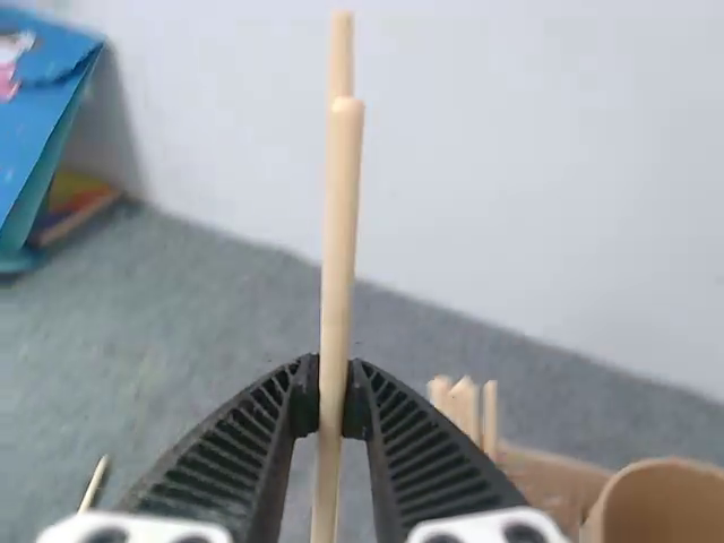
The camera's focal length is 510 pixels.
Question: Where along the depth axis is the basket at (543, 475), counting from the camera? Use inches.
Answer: 9.0

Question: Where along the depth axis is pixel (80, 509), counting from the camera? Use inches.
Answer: 13.8

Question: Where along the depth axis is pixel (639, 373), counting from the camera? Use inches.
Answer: 18.5

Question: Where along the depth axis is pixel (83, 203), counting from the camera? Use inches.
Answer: 24.1

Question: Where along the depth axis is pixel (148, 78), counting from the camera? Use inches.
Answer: 20.7

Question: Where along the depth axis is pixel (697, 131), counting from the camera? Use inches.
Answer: 13.7

